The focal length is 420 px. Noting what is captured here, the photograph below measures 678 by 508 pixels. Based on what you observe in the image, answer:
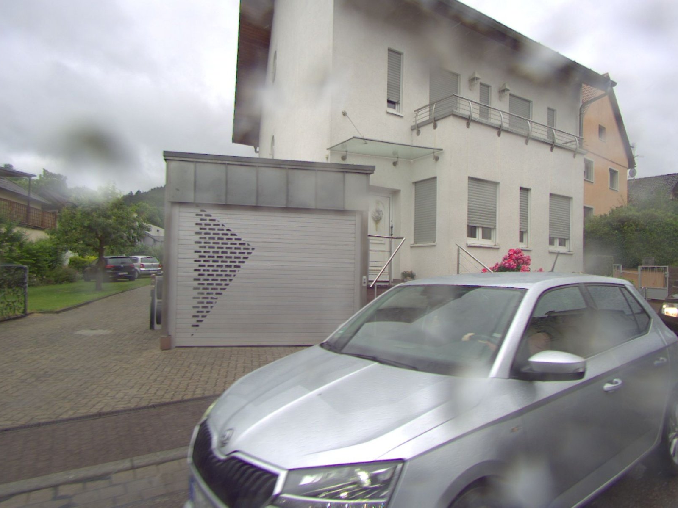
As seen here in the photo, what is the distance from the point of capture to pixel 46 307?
10278 millimetres

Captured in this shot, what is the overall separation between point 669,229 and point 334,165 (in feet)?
52.0

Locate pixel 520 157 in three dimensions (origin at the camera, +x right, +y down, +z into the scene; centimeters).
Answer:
(452, -232, 1058)

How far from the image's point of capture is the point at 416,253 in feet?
32.4

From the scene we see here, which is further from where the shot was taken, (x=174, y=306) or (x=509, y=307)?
(x=174, y=306)

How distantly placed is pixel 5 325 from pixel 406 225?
335 inches

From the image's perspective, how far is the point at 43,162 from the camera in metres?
68.3

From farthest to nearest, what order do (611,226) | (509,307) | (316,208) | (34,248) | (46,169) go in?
(46,169) → (34,248) → (611,226) → (316,208) → (509,307)

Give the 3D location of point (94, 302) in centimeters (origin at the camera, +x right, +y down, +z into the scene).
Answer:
(-685, 130, 1144)

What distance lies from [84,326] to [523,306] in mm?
8263

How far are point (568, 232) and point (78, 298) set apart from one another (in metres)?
14.1

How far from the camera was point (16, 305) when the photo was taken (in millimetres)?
10126

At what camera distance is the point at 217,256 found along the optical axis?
285 inches

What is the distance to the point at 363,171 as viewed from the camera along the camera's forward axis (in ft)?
25.4

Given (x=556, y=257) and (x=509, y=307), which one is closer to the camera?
(x=509, y=307)

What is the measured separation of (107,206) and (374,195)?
37.7 ft

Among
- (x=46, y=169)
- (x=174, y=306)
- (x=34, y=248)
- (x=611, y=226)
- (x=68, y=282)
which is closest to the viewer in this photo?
(x=174, y=306)

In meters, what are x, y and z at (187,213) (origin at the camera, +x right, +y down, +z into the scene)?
(-2.62, -0.67, 7.12)

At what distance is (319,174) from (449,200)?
3.21 m

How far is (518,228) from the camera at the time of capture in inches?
429

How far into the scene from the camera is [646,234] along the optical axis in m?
16.8

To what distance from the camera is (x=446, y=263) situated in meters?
9.15

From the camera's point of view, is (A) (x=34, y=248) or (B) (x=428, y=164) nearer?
(B) (x=428, y=164)
